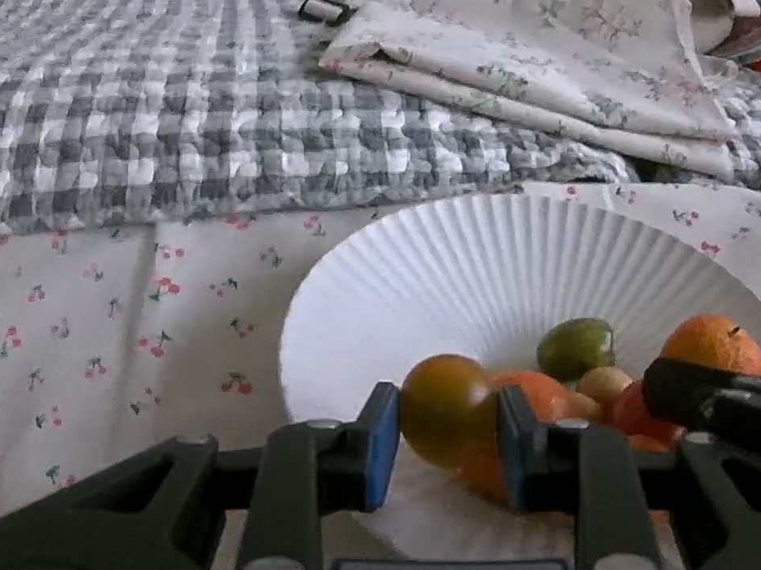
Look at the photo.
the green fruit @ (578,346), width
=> 2.3 cm
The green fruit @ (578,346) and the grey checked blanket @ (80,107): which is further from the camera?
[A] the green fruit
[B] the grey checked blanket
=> [B]
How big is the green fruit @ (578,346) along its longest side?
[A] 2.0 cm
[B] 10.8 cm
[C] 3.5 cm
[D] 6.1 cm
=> [C]
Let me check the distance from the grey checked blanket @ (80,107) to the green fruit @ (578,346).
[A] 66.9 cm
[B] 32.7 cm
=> [B]
